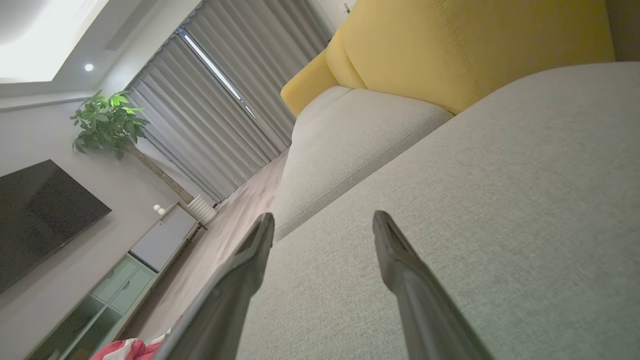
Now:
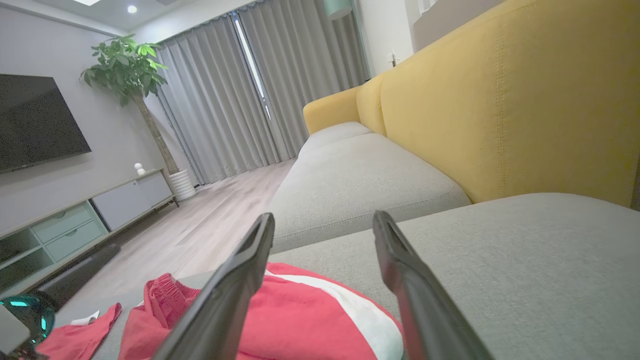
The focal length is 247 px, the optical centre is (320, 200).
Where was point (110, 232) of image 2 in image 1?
[158, 273]
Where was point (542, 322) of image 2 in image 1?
[514, 193]
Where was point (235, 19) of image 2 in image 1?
[183, 35]
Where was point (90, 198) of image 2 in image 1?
[128, 250]
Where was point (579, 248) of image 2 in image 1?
[545, 118]
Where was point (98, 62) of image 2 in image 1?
[81, 129]
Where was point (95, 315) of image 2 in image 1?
[168, 331]
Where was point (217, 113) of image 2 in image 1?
[204, 131]
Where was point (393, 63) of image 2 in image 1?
[347, 11]
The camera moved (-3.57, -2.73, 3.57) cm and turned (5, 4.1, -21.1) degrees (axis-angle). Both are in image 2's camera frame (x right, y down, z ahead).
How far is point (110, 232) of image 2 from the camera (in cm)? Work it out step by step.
Same point in image 1: (158, 273)
Lens distortion: small
Corrected for the turn = (158, 273) rotated by (-5, -4.1, 21.1) degrees = (107, 229)
Disparity in x = 107 - 110 = -3 px, too small to triangulate
Estimated depth ≈ 200.8 cm
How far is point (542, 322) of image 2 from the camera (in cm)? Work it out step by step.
Same point in image 1: (514, 193)
Lens distortion: too large to triangulate
Estimated depth ≈ 19.9 cm
